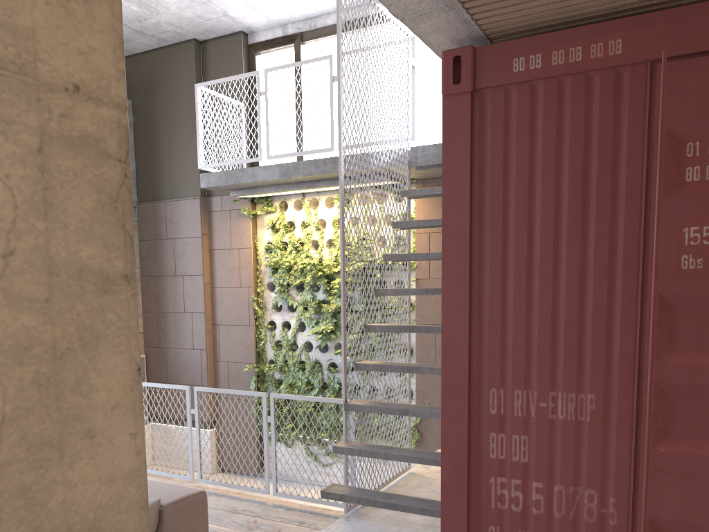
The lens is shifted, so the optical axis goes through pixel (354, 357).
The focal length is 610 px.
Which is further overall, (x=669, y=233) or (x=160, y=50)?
(x=160, y=50)

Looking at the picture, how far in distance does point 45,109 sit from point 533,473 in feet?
9.75

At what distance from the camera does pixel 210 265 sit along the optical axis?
8197 millimetres

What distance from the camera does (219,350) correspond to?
27.2 ft

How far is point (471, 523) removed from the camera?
11.7 ft

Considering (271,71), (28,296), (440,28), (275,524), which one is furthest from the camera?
(271,71)

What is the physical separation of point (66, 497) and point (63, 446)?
94mm

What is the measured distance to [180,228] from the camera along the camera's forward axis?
8213 mm

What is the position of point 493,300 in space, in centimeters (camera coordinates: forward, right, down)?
(335, 77, -32)

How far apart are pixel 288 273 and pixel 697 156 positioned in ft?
17.8

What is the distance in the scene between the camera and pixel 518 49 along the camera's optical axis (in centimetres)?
313

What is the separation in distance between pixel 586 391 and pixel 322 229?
5051mm

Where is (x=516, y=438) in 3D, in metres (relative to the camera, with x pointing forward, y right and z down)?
(3.37, 0.90, 0.45)

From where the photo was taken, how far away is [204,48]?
7.87 metres

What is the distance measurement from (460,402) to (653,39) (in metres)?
2.02

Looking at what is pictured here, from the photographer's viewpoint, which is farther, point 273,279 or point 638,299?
point 273,279

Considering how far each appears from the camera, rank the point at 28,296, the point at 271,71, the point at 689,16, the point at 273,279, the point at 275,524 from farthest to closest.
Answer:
the point at 273,279 → the point at 271,71 → the point at 275,524 → the point at 689,16 → the point at 28,296

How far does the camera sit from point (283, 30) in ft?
24.4

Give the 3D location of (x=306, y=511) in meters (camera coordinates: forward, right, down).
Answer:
(5.27, -0.42, 1.34)

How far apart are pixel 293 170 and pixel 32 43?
18.5ft

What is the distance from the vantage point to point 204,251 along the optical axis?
8098 millimetres

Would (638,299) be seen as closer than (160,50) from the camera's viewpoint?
Yes

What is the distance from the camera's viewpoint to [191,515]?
133 inches
